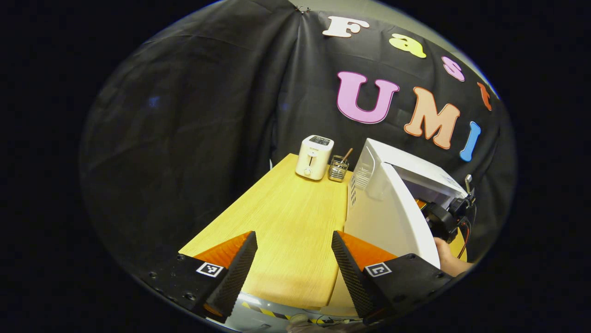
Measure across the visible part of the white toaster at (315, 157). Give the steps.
Physical span ≈ 12.5 cm
Edges: (299, 153), (328, 161)
Span in the image = √((328 - 299)² + (161 - 153)²) = 30 px
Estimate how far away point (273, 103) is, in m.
0.74
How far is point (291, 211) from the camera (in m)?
0.43
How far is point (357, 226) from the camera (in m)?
0.31
